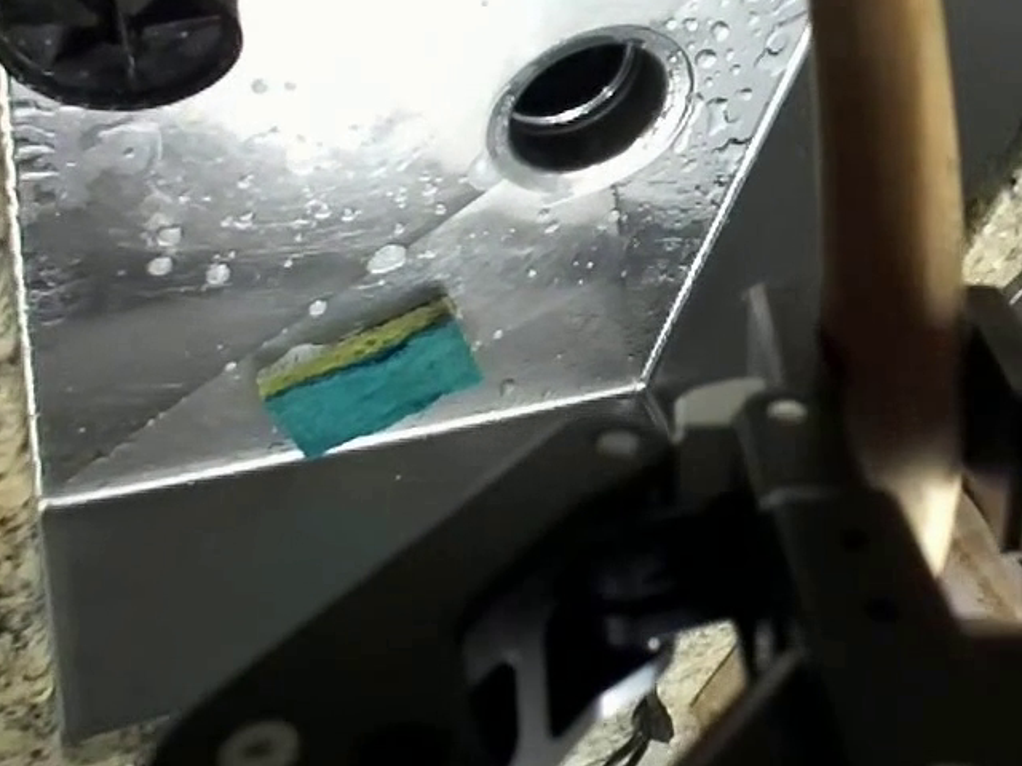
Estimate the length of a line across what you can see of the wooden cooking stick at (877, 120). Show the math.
Real size ≈ 1.7 cm
Endpoints: (822, 126), (956, 112)
Size in pixels = √((956 - 822)² + (126 - 112)²) = 135 px
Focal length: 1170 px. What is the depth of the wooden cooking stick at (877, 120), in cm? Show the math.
Depth = focal length × real size / size in pixels = 1170 × 1.7 / 135 = 14.7 cm
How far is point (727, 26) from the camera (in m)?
0.600
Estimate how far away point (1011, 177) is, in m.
0.522
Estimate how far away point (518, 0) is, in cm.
53.2
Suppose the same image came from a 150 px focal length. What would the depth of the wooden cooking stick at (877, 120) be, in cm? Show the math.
Depth = focal length × real size / size in pixels = 150 × 1.7 / 135 = 1.9 cm
